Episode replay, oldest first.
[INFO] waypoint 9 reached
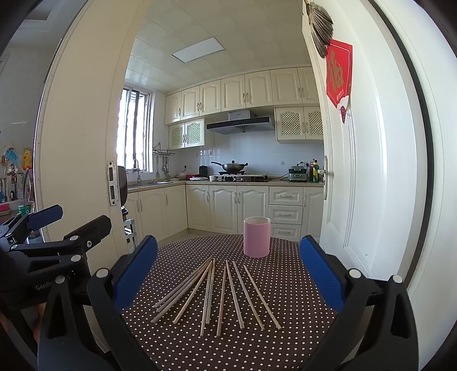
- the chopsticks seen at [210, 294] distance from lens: 0.32 m
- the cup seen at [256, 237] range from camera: 0.48 m
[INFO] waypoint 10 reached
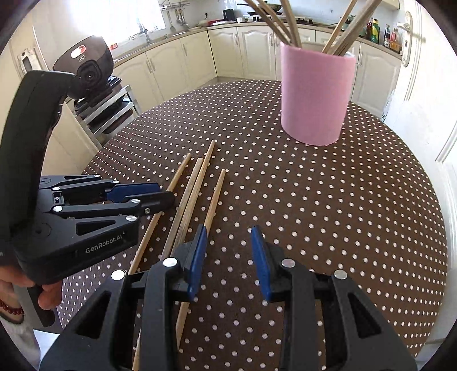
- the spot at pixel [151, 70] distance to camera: 1.21 m
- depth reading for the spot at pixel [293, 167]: 0.17 m
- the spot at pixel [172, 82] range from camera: 1.46 m
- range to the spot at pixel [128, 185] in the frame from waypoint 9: 2.16 m
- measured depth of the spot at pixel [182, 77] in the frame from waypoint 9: 2.20 m
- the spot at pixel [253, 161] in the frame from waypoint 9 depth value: 2.59 m
